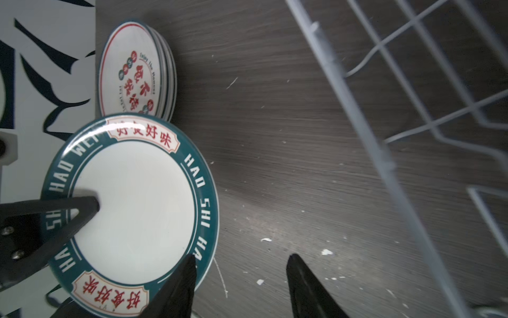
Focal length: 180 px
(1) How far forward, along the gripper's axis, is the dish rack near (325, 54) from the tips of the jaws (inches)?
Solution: Around 6.5 in forward.
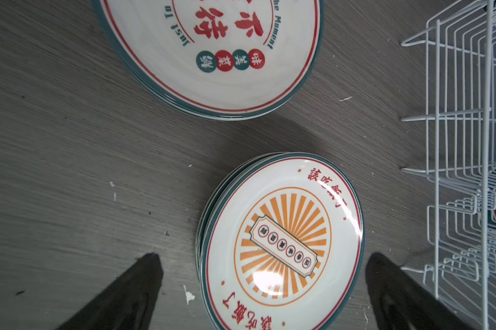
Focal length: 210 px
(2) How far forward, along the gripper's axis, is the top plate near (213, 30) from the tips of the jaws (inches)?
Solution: Around 6.0 in forward.
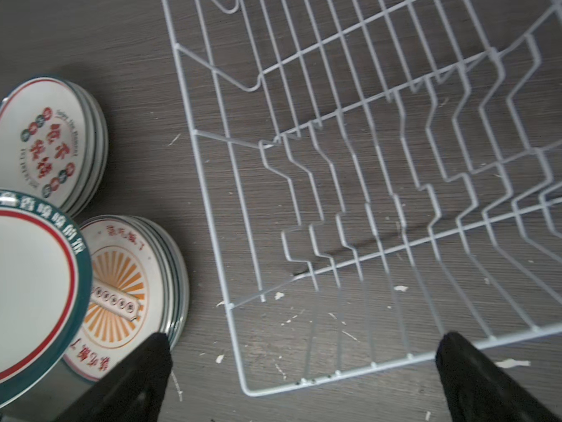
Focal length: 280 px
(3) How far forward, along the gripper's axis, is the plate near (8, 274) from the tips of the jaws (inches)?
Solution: Around 5.3 in forward.
